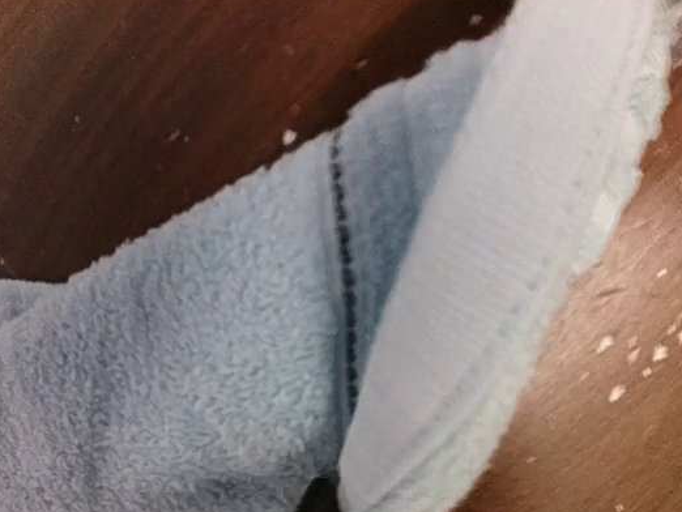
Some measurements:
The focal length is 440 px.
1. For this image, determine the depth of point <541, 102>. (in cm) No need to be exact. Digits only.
7
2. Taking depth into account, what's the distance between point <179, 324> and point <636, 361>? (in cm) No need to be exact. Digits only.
10
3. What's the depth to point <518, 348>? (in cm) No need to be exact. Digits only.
6
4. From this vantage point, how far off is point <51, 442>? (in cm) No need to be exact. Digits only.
9
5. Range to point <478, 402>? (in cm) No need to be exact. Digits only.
7
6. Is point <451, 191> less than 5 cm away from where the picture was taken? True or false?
False.
